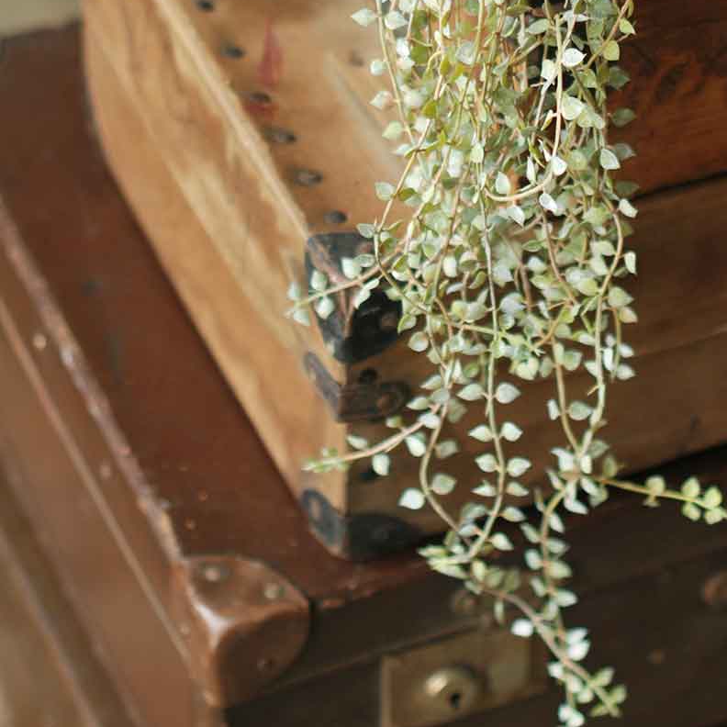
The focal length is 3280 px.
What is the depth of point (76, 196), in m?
1.328
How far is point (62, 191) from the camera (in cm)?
133.0
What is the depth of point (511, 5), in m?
1.031
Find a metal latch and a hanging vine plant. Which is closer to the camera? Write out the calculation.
Metal latch: at (457, 679), depth ≈ 120.1 cm
Hanging vine plant: at (523, 58), depth ≈ 104.1 cm
Comparison: 104.1 < 120.1
Answer: hanging vine plant
